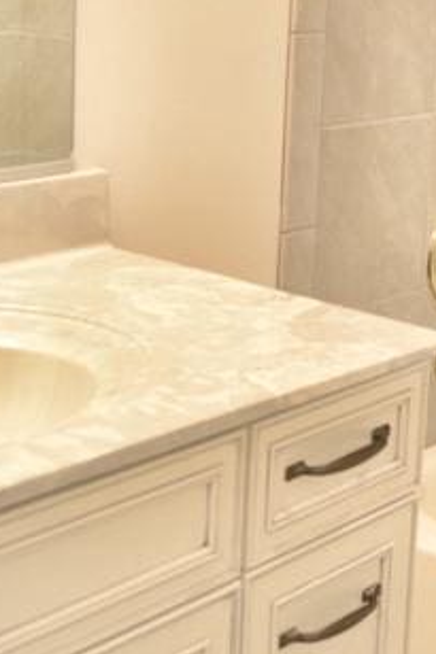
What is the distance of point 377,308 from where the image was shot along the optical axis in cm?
253

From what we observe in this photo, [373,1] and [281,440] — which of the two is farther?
[373,1]

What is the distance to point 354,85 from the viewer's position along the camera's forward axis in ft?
7.85

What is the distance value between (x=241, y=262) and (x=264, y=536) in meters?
0.75

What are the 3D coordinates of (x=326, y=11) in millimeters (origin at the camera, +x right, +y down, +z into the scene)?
(157, -457, 2290)

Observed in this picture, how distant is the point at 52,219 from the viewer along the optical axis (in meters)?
2.14

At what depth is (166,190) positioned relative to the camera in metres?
2.27

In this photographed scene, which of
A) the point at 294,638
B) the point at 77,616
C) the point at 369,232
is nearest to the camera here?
the point at 77,616

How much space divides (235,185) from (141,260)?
0.24 m

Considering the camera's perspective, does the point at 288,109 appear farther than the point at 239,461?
Yes

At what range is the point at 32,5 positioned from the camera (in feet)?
6.93

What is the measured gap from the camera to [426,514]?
2602mm

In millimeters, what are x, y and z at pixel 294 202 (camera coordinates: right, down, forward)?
(109, -178, 2291)

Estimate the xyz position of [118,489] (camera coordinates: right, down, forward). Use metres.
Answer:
(-0.09, 0.14, 1.44)

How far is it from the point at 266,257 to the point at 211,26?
0.34 metres

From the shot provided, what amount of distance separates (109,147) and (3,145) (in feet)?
0.62

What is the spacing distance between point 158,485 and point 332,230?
1.00 metres

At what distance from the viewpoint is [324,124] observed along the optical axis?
2344 millimetres

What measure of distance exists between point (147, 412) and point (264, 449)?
0.16 metres

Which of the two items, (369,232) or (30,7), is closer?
(30,7)

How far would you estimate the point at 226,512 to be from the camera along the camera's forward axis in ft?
5.15

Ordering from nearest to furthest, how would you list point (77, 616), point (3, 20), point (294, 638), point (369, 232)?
point (77, 616), point (294, 638), point (3, 20), point (369, 232)

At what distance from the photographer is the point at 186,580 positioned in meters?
1.54
